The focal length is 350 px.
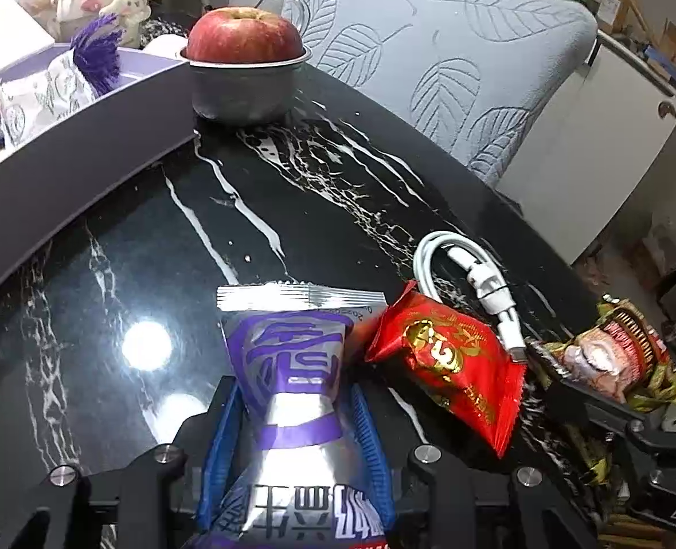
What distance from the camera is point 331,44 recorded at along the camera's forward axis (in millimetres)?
423

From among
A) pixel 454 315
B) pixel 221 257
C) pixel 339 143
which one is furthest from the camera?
pixel 339 143

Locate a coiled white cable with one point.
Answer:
(472,275)

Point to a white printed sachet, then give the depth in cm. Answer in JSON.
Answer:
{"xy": [45, 91], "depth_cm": 15.2}

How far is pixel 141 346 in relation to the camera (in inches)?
4.92

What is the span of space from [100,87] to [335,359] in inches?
11.38

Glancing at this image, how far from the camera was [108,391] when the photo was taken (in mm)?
110

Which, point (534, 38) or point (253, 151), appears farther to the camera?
point (534, 38)

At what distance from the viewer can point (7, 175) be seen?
102 mm

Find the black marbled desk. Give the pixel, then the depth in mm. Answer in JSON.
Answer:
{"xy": [77, 344], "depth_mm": 117}

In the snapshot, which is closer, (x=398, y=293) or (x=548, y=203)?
(x=398, y=293)

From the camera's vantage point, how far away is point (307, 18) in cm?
27.0

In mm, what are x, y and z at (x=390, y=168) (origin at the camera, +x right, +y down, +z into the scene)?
(37, -74, 237)

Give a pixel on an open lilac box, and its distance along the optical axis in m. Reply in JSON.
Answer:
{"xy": [25, 189], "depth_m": 0.116}

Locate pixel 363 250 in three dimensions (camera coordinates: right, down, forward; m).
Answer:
(0.013, -0.013, 0.182)

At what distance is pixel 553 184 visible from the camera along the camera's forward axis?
1285 millimetres

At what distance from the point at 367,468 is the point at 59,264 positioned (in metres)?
0.168

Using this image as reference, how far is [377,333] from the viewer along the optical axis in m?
0.124

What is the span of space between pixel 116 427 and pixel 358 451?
0.299 feet

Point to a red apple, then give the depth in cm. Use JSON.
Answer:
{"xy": [244, 35], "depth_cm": 17.4}

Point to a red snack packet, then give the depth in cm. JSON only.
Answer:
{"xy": [452, 364], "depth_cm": 11.5}

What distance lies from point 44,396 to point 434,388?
154 millimetres

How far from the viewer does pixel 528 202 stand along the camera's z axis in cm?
141.1
